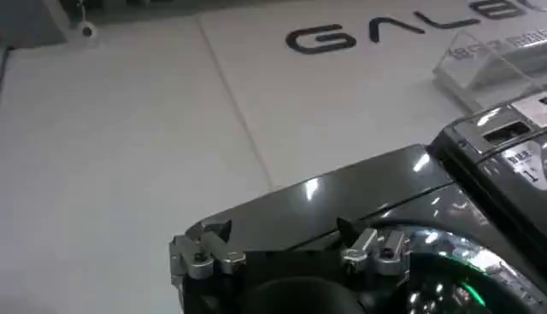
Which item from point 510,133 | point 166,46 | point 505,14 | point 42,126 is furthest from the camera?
point 505,14

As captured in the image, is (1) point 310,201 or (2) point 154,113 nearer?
(1) point 310,201

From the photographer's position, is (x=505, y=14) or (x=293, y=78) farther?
(x=505, y=14)

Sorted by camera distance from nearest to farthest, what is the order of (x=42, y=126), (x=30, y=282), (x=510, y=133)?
(x=510, y=133), (x=30, y=282), (x=42, y=126)

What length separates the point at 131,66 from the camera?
207.2 centimetres

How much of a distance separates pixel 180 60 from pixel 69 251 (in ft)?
4.88

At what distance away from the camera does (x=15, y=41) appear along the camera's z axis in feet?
6.96

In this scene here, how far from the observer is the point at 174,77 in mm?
2028

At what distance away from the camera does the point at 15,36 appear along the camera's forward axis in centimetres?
209.8

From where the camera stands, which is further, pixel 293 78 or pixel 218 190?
pixel 293 78

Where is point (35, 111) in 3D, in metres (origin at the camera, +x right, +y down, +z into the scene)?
(-1.500, -0.310, 1.758)

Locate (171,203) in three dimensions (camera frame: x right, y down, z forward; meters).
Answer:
(-0.524, 0.218, 1.435)

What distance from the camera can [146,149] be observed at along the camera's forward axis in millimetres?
1630

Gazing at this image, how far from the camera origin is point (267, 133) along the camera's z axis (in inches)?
69.07

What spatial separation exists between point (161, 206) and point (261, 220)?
3.248 ft

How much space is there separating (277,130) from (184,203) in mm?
711

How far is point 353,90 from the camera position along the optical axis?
2060 mm

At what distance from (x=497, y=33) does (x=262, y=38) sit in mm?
2281

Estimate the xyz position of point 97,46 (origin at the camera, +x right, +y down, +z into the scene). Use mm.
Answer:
(-1387, -898, 2199)

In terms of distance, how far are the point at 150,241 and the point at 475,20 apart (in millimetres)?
3536

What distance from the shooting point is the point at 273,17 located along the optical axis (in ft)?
8.58

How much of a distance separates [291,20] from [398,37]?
0.99 metres

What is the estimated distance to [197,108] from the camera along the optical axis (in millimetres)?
1847
